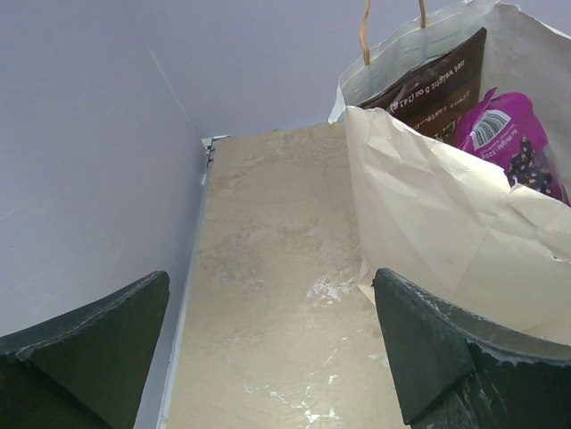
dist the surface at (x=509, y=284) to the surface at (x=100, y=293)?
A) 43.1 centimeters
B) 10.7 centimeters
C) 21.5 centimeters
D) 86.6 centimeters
A
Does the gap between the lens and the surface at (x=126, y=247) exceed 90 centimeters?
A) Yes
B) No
B
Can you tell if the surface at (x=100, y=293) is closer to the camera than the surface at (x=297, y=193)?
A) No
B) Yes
B
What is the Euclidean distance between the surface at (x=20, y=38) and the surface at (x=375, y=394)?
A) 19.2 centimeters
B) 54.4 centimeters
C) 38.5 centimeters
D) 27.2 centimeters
B
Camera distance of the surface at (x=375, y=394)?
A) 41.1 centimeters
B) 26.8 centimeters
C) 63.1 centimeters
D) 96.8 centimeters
A
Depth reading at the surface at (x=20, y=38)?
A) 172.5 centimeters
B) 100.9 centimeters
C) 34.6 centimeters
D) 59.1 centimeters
C
